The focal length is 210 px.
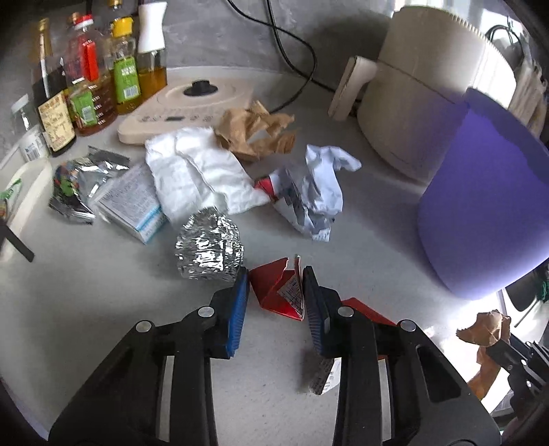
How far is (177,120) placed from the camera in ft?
0.71

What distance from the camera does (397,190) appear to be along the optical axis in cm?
23.9

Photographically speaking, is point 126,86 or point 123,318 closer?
point 123,318

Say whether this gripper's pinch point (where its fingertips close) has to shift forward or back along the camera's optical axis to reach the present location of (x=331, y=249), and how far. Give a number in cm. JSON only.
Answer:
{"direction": "forward", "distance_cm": 4.0}

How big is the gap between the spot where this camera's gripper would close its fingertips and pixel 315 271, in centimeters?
4.2

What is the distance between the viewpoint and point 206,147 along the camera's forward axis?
177 mm

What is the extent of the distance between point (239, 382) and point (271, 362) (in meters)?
0.03

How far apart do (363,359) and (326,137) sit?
290 mm

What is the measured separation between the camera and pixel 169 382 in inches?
3.55

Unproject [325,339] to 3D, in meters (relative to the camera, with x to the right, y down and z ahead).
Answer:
(0.020, 0.045, 0.069)

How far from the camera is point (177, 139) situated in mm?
167

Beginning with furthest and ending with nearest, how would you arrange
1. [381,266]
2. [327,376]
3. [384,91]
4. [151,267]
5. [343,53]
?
[343,53], [384,91], [381,266], [151,267], [327,376]

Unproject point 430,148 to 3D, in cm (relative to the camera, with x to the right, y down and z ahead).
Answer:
(20.2, -9.3, 20.5)

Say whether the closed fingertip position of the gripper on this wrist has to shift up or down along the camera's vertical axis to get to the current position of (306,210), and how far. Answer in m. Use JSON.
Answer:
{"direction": "up", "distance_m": 0.042}

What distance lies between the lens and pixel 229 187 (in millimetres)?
157

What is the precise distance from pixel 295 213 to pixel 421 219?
0.484 ft

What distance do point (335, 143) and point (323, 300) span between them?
249mm

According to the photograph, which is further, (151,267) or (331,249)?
(331,249)

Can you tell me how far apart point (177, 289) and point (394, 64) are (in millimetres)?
354

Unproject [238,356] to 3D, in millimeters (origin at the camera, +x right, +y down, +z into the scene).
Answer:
(-22, 86, 112)

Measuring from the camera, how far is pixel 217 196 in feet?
0.50

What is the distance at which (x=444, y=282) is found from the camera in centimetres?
15.4

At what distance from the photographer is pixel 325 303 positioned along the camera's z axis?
85 mm

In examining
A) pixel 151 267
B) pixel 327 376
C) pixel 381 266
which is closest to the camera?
pixel 327 376

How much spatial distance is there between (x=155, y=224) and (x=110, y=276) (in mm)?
58

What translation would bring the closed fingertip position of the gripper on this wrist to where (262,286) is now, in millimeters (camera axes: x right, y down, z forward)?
(-6, 3, -14)

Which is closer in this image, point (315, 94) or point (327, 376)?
point (327, 376)
